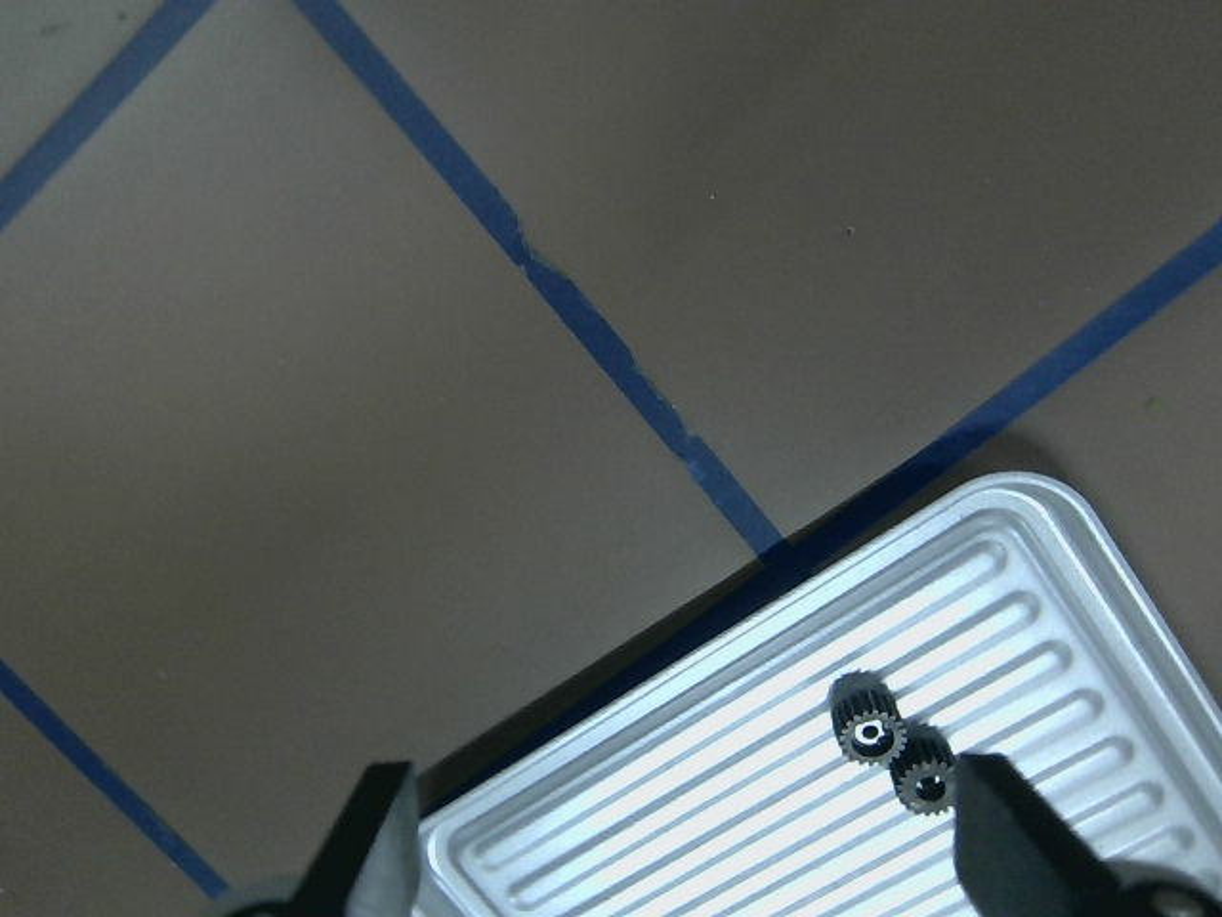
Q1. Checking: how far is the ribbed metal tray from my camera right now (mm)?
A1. 296

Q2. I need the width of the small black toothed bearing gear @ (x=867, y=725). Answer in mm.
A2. 20

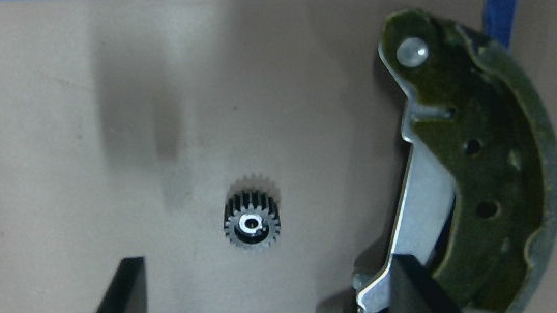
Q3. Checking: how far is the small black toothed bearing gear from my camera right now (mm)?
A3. 184

